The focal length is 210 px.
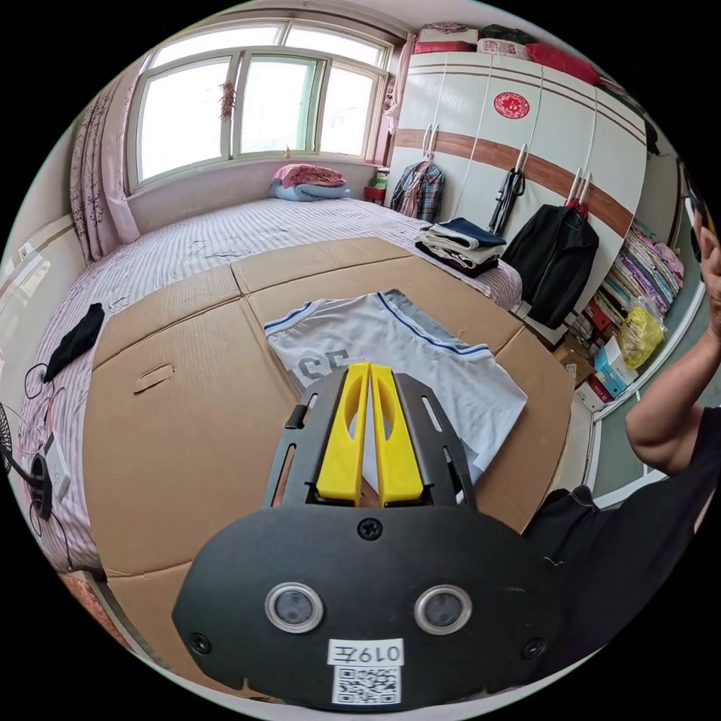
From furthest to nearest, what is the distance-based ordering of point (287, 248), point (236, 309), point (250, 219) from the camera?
point (250, 219), point (287, 248), point (236, 309)

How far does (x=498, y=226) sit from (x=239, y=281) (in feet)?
8.732

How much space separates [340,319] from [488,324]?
53.8cm

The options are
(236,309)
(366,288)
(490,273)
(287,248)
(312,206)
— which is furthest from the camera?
(312,206)

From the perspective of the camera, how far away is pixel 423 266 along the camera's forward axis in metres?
0.944

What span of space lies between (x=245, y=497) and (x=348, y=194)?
10.305 feet

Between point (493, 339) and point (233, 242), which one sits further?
point (233, 242)

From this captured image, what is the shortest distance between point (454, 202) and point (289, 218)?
6.983 feet

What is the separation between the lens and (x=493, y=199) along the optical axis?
5.669 ft

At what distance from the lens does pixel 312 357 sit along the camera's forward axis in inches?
18.73

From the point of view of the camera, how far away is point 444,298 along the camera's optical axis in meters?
0.761

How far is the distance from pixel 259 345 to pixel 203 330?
8.33 inches

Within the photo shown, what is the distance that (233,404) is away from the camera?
0.392 m

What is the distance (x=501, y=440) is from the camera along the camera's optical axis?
0.394m

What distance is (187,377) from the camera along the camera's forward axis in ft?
1.352

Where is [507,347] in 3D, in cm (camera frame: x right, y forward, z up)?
(49.3, 62.8, 5.9)

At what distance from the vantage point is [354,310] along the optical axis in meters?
0.592

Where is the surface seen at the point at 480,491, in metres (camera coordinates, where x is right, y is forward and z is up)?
(0.226, 0.330, -0.246)

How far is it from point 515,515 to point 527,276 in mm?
2395

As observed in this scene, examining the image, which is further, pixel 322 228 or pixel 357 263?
pixel 322 228

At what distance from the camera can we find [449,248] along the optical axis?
101.2cm

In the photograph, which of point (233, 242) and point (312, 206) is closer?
point (233, 242)

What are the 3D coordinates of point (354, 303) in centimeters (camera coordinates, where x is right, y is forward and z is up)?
(-2.6, 59.9, 17.9)
